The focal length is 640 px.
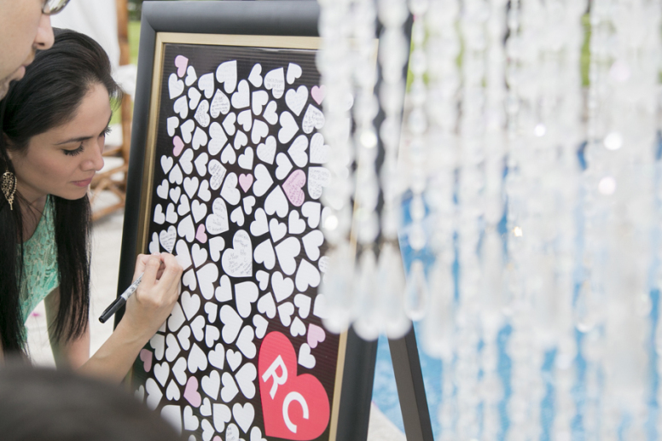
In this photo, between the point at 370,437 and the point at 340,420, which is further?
the point at 370,437

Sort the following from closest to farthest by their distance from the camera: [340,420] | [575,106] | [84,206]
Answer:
[575,106] < [340,420] < [84,206]

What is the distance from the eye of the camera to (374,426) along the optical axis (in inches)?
93.6

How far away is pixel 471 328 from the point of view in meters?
0.77

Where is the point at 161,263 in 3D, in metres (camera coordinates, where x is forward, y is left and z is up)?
(1.30, 0.35, -0.09)

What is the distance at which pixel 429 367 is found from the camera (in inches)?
132

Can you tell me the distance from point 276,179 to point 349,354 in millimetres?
325

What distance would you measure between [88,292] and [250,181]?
2.10 ft

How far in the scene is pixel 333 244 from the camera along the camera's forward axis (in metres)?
1.00

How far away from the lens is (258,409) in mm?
1151

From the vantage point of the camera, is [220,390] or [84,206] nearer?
[220,390]

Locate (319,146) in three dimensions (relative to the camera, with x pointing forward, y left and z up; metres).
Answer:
(1.04, 0.02, 0.12)

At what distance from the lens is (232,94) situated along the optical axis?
119 cm

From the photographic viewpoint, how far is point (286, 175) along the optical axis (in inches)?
43.1

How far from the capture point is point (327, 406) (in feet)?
3.39

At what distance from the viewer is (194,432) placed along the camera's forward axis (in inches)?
49.9

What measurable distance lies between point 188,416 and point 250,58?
2.33 feet

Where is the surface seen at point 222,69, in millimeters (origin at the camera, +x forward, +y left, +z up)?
(1203, 205, 285)

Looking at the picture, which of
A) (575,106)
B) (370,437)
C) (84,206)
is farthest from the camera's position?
(370,437)

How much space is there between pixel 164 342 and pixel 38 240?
0.41m

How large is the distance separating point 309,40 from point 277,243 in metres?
0.35

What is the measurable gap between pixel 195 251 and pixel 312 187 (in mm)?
330
